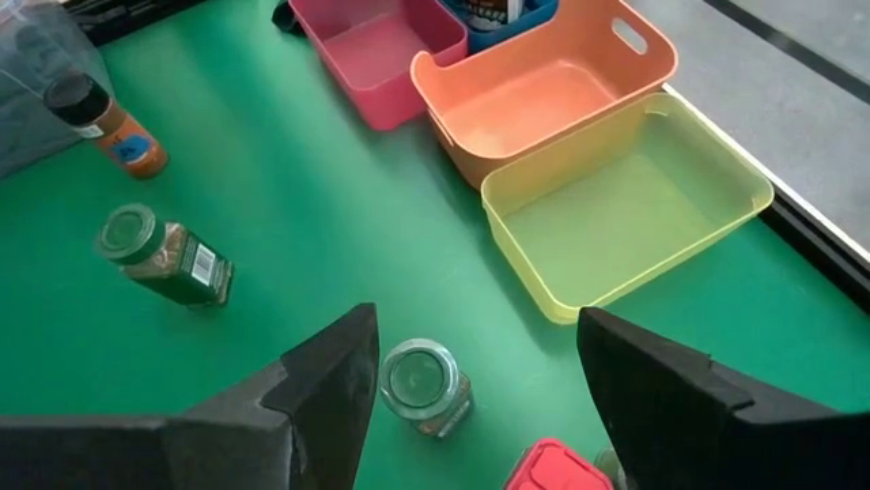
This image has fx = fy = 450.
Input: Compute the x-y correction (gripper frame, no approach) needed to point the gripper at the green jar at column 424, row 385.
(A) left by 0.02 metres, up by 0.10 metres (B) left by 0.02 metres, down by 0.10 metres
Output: B
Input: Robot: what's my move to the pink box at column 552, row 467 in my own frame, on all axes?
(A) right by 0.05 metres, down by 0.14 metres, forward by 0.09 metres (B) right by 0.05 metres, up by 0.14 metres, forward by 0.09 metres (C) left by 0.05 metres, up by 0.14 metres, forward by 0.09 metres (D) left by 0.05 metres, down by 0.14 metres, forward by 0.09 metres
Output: A
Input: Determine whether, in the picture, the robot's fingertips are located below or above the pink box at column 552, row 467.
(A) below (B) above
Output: B
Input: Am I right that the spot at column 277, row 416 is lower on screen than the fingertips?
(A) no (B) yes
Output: B
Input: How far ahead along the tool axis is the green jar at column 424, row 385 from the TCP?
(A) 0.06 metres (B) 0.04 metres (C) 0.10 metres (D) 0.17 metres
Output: C
